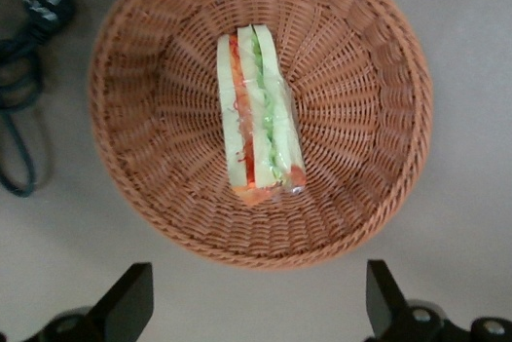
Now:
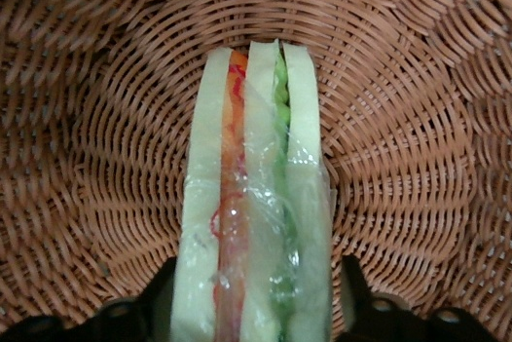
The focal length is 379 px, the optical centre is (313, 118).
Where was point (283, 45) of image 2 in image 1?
[254, 26]
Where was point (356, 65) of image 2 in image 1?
[295, 29]
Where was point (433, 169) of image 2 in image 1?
[351, 76]
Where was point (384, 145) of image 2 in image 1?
[320, 69]
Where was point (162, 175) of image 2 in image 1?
[206, 113]
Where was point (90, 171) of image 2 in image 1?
[168, 121]
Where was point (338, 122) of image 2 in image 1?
[292, 61]
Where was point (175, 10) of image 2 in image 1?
[195, 21]
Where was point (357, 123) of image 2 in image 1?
[302, 59]
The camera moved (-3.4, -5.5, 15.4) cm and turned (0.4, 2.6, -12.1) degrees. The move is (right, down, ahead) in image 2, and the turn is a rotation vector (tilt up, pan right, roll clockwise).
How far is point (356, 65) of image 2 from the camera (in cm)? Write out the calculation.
In image 1: (295, 29)
Lens distortion: small
With the camera's turn undone = (295, 29) rotated by (-0.4, -2.6, 12.1) degrees = (297, 28)
Disparity in x = 297 − 356 = -59 px
Pixels from centre = 297 − 313 = -16 px
Depth = (focal length × move right − pixels from centre × move ahead) ÷ disparity = (379 × (-3.4) − (-16) × 15.4) ÷ (-59) = (-1288.6 − (-246.4)) ÷ (-59) = -1042.2 ÷ (-59) = 17.7 cm
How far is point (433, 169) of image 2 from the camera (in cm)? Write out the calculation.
In image 1: (351, 76)
Lens distortion: small
With the camera's turn undone = (351, 76) rotated by (-0.4, -2.6, 12.1) degrees = (341, 86)
Disparity in x = 341 − 433 = -92 px
Pixels from centre = 341 − 313 = 28 px
Depth = (focal length × move right − pixels from centre × move ahead) ÷ disparity = (379 × (-3.4) − 28 × 15.4) ÷ (-92) = (-1288.6 − 431.2) ÷ (-92) = -1719.8 ÷ (-92) = 18.7 cm
